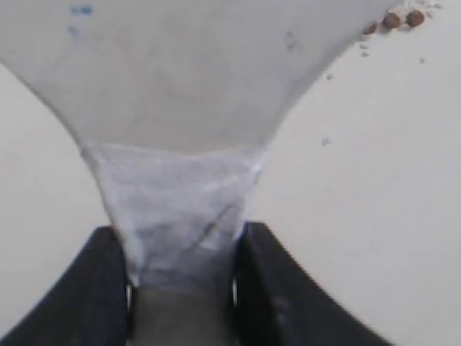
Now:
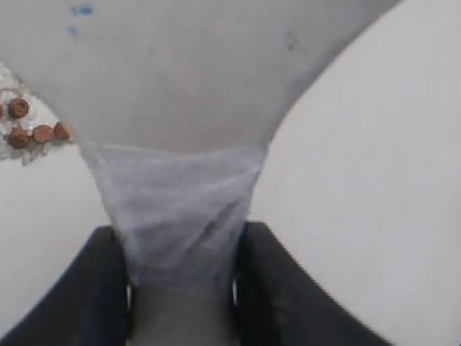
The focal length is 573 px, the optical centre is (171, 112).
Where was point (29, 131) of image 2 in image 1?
hidden
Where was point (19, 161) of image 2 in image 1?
hidden
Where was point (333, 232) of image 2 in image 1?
[370, 309]
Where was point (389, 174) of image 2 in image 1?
[449, 280]
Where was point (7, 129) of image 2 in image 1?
hidden
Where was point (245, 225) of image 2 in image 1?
on the gripper
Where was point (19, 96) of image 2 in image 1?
hidden
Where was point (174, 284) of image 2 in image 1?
moved
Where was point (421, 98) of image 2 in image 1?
out of view
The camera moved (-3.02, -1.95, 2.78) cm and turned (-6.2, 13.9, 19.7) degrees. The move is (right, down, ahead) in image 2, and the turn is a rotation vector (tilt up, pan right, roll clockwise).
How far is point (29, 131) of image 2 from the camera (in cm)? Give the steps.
Match in image 1: hidden, so can't triangulate
Depth ≈ 21.9 cm
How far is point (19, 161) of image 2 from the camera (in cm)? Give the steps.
Match in image 1: hidden, so can't triangulate
Depth ≈ 21.9 cm
